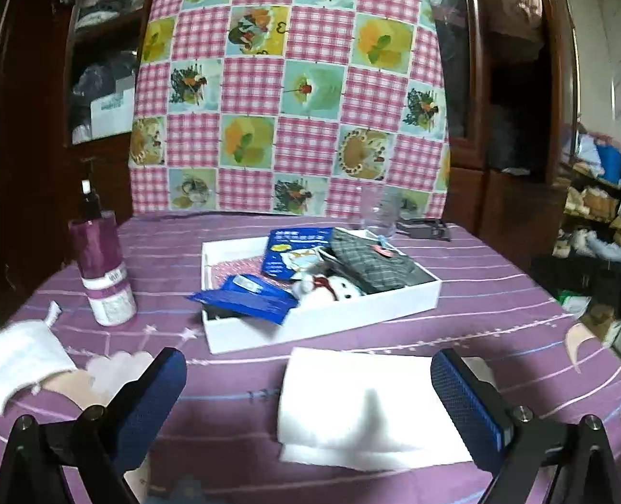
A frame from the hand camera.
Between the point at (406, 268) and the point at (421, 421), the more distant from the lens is the point at (406, 268).
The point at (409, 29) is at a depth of 43.0 centimetres.
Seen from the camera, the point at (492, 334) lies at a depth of 28.6 centimetres.
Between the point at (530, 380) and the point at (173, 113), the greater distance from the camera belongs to the point at (173, 113).
